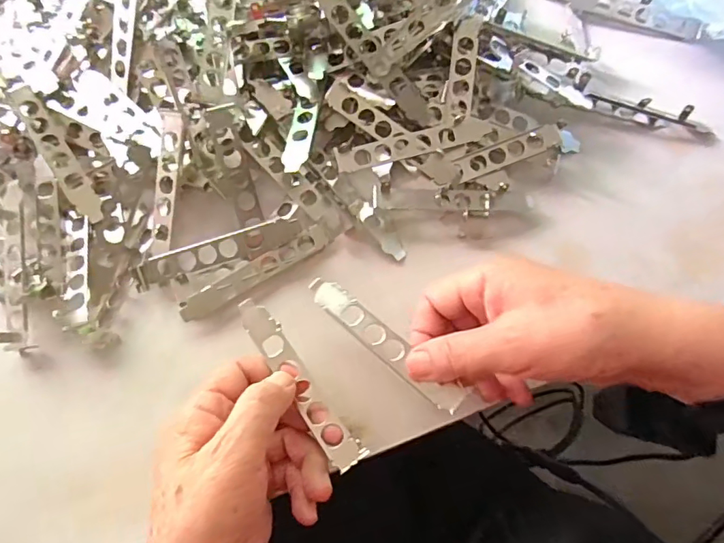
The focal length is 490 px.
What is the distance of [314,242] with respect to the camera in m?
0.37

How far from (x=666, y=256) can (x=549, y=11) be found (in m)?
0.24

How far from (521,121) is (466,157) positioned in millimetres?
62

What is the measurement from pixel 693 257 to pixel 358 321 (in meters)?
0.26

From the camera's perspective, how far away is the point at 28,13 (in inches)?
15.87

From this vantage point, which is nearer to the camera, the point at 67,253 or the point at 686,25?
the point at 67,253

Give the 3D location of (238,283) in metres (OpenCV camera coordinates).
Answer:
(-0.089, 0.008, 0.353)

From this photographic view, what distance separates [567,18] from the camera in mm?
433

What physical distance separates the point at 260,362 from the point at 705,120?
0.40 metres

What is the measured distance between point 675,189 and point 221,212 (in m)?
0.35

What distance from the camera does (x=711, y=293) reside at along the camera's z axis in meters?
0.35

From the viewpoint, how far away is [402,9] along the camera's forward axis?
0.39 meters

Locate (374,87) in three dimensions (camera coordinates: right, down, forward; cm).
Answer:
(0.9, -14.1, 37.8)

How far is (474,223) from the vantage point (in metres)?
0.37

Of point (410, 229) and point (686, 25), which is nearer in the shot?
point (410, 229)

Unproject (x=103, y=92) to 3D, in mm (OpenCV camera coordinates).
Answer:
(-195, -136, 372)

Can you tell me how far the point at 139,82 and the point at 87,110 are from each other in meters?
0.04

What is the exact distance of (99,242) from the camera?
0.36 m

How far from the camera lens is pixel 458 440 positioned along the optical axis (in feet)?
1.35

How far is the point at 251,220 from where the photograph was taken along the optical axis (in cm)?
35.0
